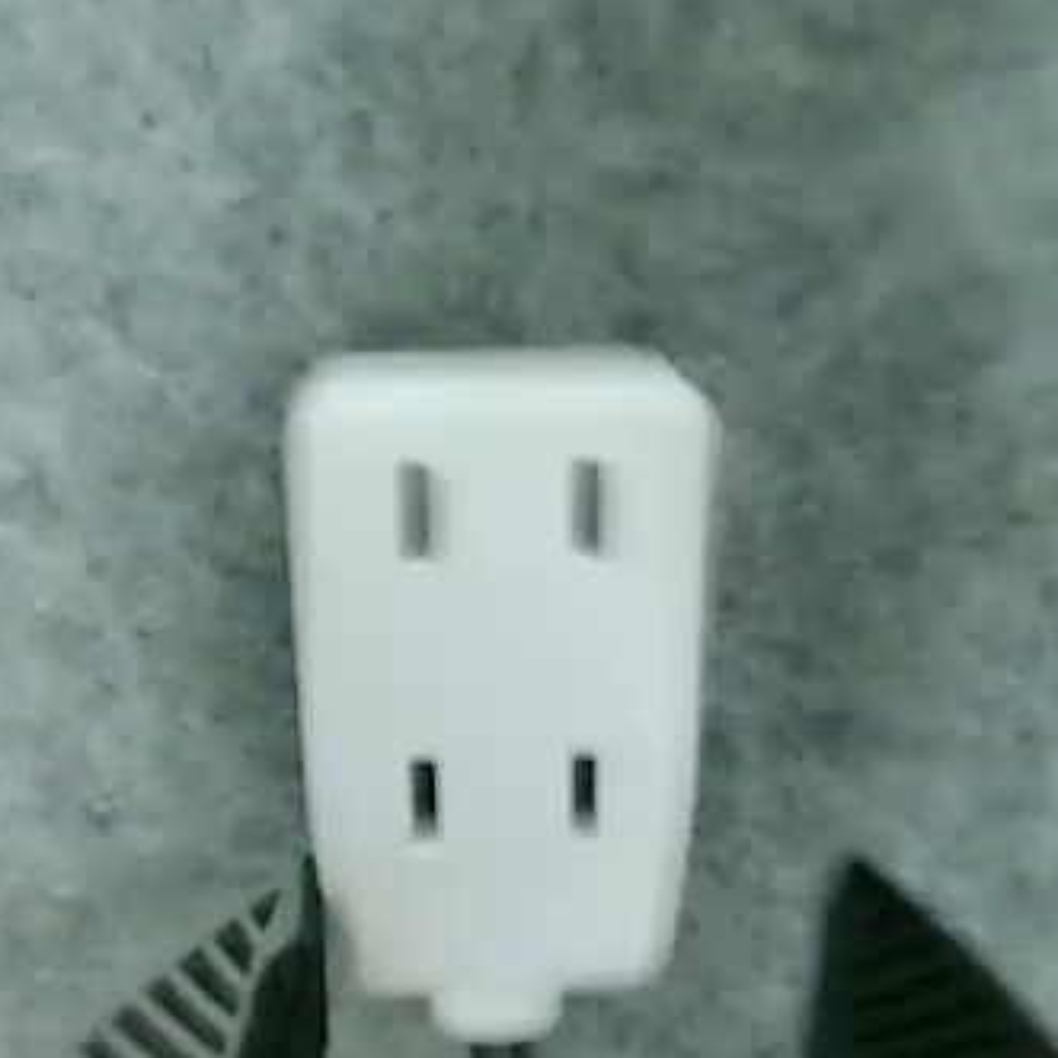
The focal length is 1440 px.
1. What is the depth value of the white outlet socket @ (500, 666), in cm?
Maybe 10.8 centimeters.
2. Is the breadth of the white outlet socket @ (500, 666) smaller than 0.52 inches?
no
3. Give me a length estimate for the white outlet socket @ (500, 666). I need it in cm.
Probably 5.7 centimeters.
